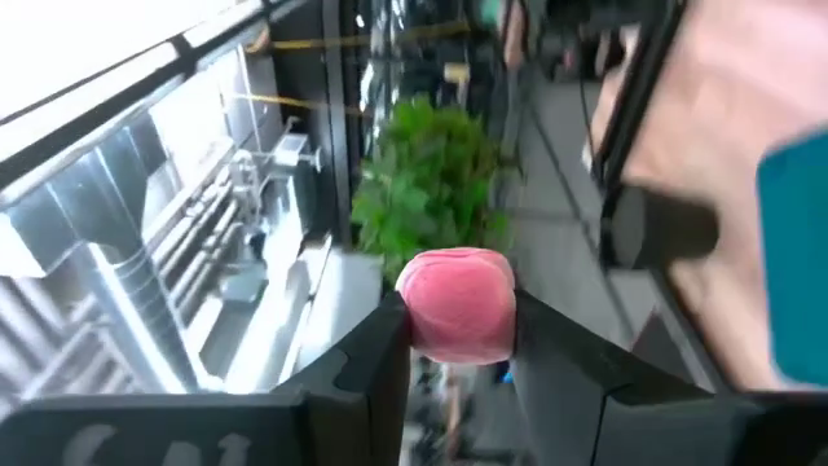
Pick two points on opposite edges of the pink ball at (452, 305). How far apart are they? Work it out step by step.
Actual size ~ 2.4 cm
Edge pixels: (408, 305), (514, 305)
Apparent size = 514 - 408 = 106 px
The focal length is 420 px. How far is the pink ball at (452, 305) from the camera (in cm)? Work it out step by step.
Distance from the camera = focal length * actual size / apparent size = 420 * 2.4 / 106 = 9.5 cm
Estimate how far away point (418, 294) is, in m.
0.097
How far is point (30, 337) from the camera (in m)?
2.179
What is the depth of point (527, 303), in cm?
9.5
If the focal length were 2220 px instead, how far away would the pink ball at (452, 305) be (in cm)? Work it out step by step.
Distance from the camera = focal length * actual size / apparent size = 2220 * 2.4 / 106 = 50.3 cm
